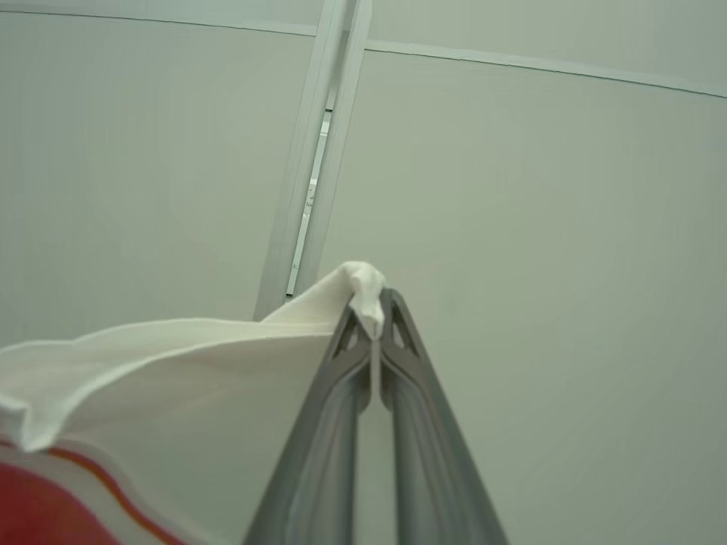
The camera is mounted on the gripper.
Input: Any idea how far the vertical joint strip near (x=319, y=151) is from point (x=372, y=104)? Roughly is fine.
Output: 10 centimeters
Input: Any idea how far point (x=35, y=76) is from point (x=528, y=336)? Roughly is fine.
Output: 79 centimeters
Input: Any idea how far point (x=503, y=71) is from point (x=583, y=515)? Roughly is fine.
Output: 60 centimeters
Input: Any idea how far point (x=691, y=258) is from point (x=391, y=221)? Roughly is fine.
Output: 40 centimeters
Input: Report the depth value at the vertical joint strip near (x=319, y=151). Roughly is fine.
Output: 50 centimeters
